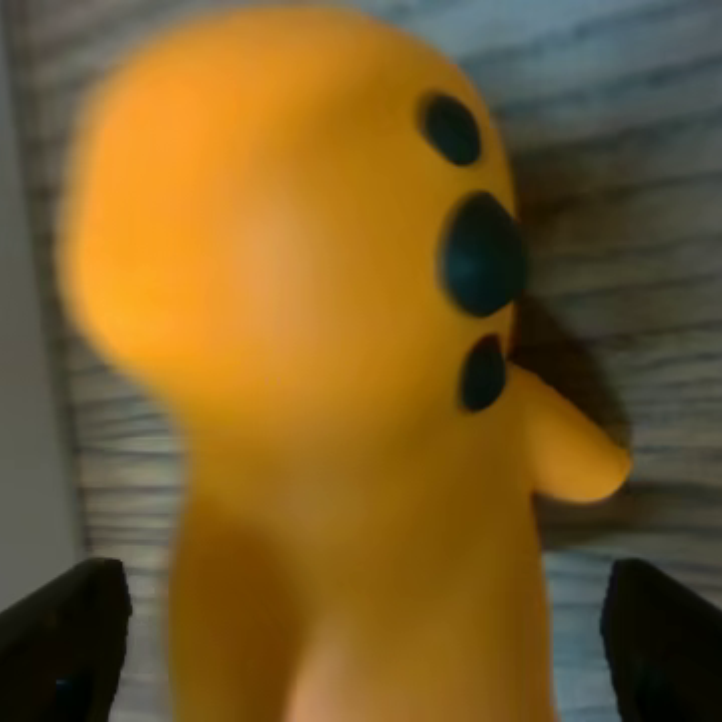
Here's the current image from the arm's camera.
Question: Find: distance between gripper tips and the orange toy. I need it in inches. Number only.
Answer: 2.1

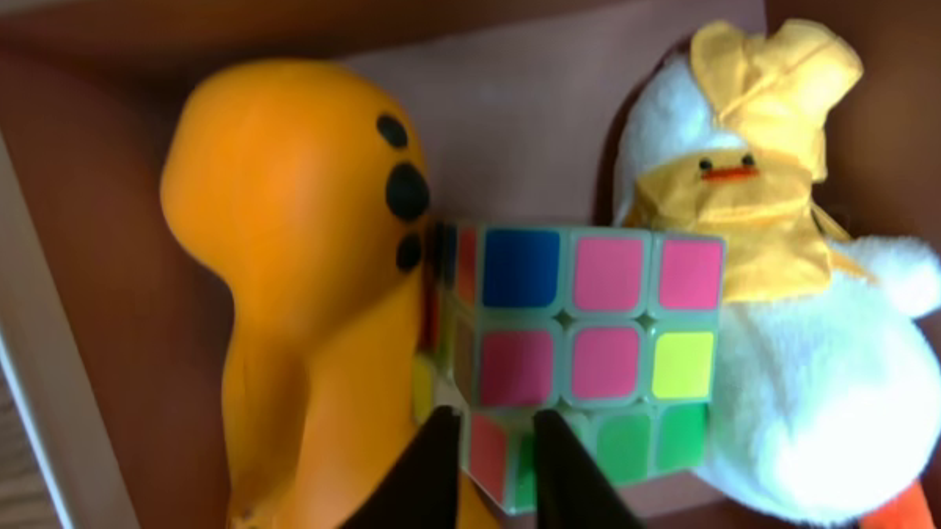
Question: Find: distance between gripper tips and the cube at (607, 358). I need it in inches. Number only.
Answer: 1.1

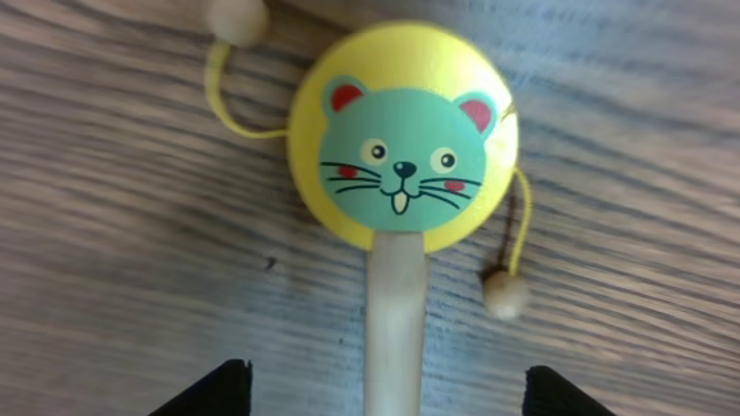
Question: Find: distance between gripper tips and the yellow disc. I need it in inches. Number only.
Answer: 2.3

